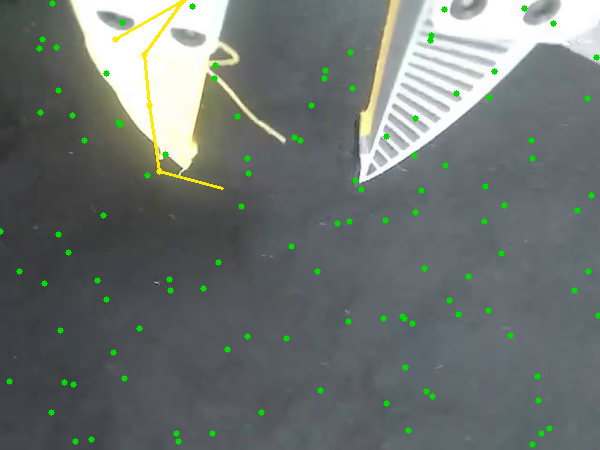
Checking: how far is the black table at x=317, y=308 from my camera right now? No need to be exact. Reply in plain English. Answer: I'd say 19 centimeters.
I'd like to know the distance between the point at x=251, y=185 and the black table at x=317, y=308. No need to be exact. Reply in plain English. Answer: That's roughly 6 centimeters.
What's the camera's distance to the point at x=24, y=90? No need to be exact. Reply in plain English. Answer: Roughly 20 centimeters.
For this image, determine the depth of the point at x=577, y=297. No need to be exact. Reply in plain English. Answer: Depth: 20 centimeters.
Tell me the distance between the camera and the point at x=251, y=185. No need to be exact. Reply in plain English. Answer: 20 centimeters.
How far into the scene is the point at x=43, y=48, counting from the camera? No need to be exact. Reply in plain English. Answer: Around 21 centimeters.
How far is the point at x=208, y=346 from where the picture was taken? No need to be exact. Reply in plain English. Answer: 18 centimeters.
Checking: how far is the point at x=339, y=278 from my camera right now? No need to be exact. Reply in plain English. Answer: About 19 centimeters.
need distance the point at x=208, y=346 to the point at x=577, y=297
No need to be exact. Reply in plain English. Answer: Looks like 17 centimeters.
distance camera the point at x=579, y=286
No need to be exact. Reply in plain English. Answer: Roughly 20 centimeters.
